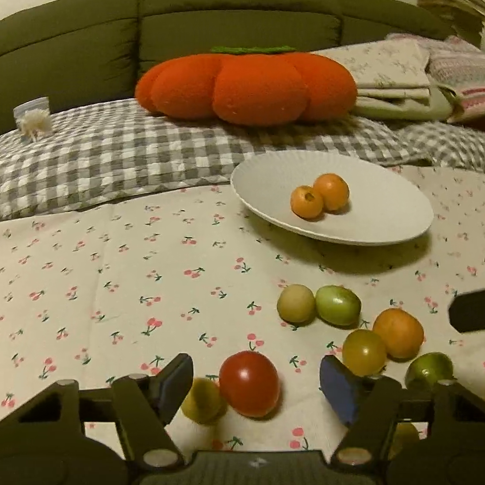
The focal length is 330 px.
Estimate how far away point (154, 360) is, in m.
0.210
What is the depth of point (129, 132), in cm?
39.5
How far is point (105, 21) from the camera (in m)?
0.619
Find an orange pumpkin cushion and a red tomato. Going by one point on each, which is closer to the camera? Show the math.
Orange pumpkin cushion: at (247, 89), depth ~ 36.3 cm
Red tomato: at (250, 386), depth ~ 17.0 cm
Depths: 17.0 < 36.3
Closer: red tomato
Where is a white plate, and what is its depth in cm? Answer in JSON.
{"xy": [390, 210], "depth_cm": 33.6}
